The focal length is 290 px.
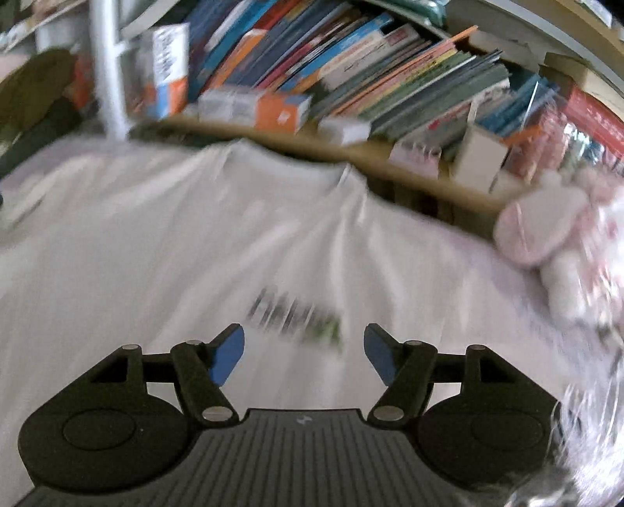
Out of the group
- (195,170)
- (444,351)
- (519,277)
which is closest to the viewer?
(444,351)

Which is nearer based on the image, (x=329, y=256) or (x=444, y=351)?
(x=444, y=351)

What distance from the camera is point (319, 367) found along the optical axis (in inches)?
7.17

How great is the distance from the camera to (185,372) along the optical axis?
0.238ft

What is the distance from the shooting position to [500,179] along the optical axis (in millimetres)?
291

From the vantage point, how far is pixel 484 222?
331 mm

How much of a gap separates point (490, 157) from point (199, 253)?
1.088ft

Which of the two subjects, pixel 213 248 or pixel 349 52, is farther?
pixel 349 52

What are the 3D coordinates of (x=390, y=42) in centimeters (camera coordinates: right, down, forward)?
(11.1, -27.7, 28.3)

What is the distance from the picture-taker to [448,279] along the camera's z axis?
10.03 inches

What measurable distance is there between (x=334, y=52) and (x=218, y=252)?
0.286m

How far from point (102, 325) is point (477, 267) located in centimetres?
35.5

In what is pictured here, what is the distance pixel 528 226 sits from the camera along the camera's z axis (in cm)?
25.2

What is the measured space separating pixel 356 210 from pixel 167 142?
0.348 meters

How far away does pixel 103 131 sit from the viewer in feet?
1.424

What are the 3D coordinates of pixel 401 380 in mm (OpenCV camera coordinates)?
(26, 32, 69)

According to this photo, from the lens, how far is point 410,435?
1.95 inches
